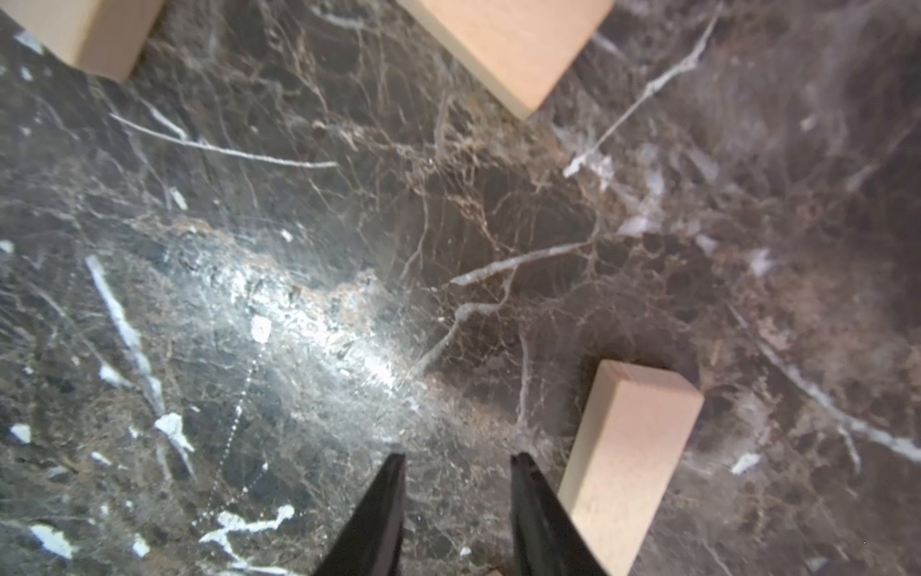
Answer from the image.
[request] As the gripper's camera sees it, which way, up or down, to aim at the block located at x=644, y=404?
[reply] Move the hand up.
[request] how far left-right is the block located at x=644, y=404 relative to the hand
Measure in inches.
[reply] For the block located at x=644, y=404: 2.3 inches to the right.
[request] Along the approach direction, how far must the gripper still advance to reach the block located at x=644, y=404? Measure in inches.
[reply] 0.6 inches forward.
